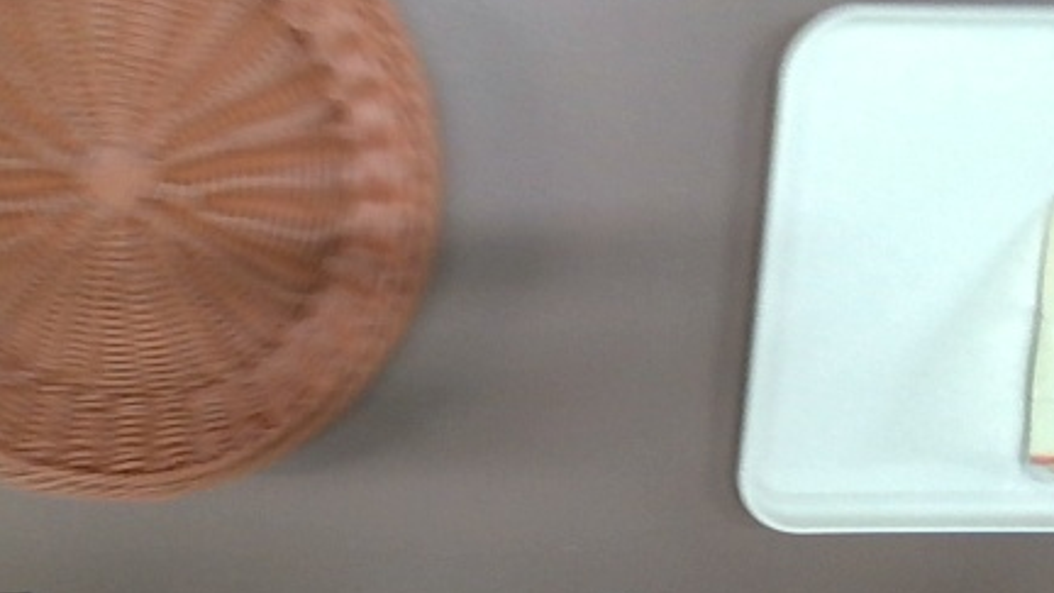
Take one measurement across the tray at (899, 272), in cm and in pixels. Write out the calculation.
Physical size ≈ 27.1 cm
Edges: (953, 8), (953, 528)
Size in pixels = 528 − 8 = 520 px
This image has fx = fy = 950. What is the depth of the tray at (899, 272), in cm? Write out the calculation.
Distance from the camera = focal length × physical size ÷ size in pixels = 950 × 27.1 ÷ 520 = 49.5 cm
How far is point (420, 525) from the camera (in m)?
0.510
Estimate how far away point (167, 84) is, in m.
0.439
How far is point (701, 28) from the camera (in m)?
0.445
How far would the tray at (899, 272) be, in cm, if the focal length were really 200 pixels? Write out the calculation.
Distance from the camera = focal length × physical size ÷ size in pixels = 200 × 27.1 ÷ 520 = 10.4 cm
